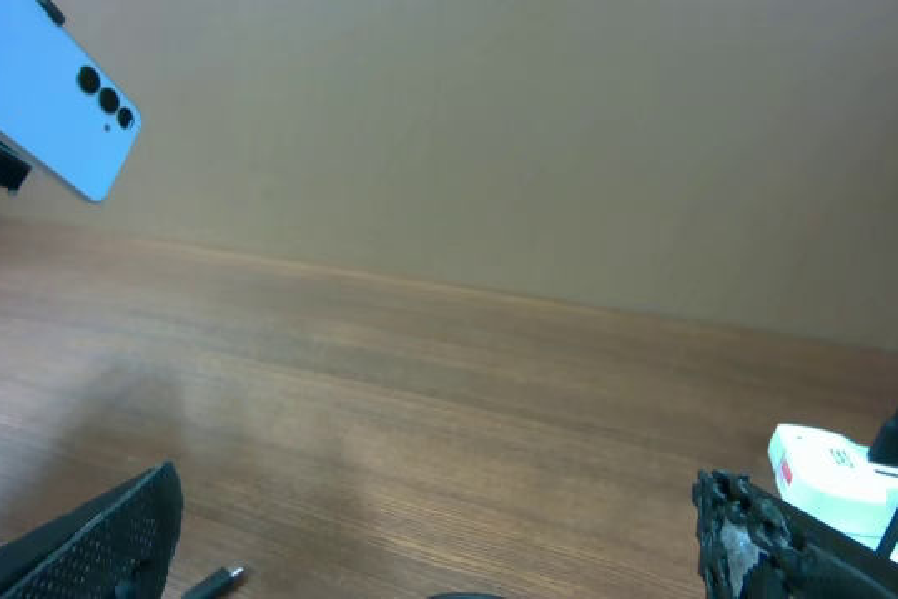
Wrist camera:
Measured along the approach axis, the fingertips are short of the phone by 210 millimeters.
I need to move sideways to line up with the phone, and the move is 215 millimeters left.
